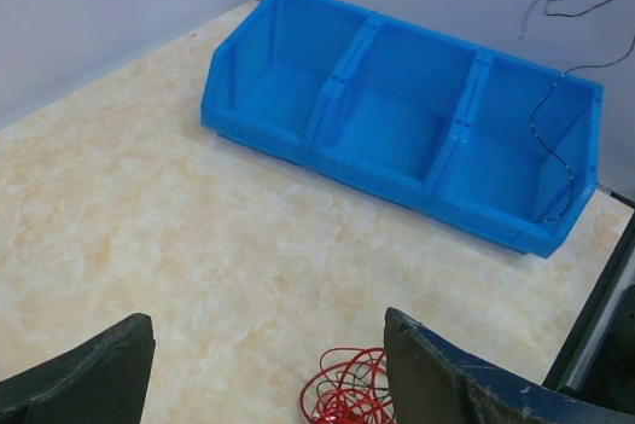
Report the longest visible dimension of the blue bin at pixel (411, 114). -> 0.454m.
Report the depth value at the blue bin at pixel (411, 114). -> 0.705m.
